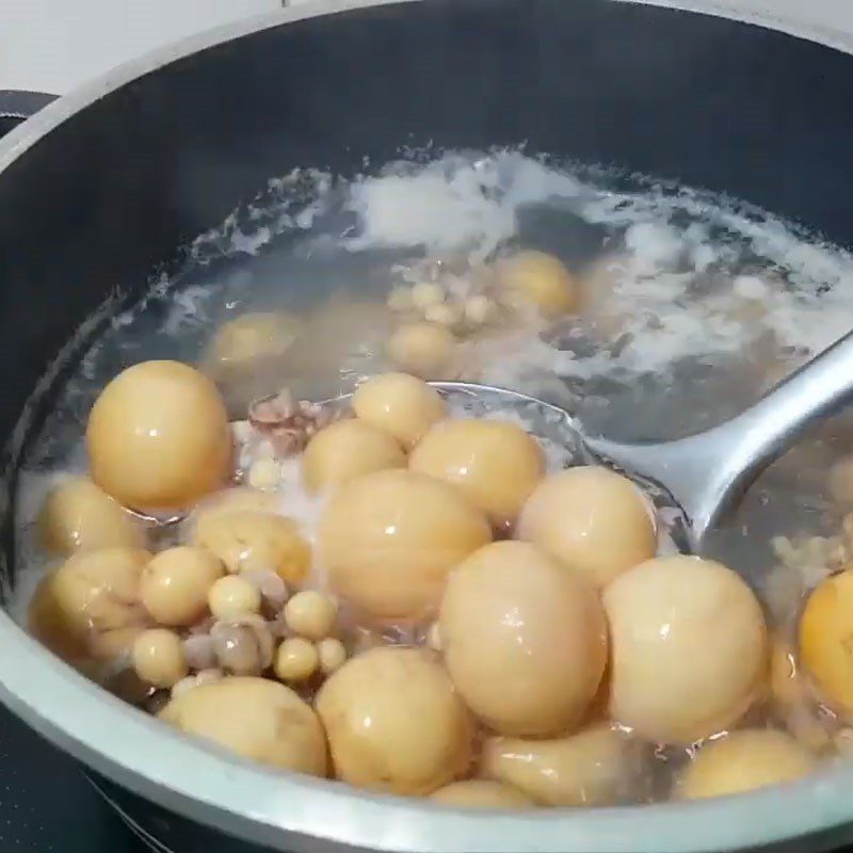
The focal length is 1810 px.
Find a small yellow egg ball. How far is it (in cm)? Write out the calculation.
Position in the image: (522, 640)
Edges: (488, 546), (557, 731)
Size in pixels = √((557 - 488)² + (731 - 546)²) = 197 px
True size ≈ 3.6 cm
Distance from the camera = focal length × true size / size in pixels = 1810 × 3.6 / 197 = 33.1 cm
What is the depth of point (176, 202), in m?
0.456
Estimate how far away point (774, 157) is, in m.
0.462
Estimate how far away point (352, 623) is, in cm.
36.0
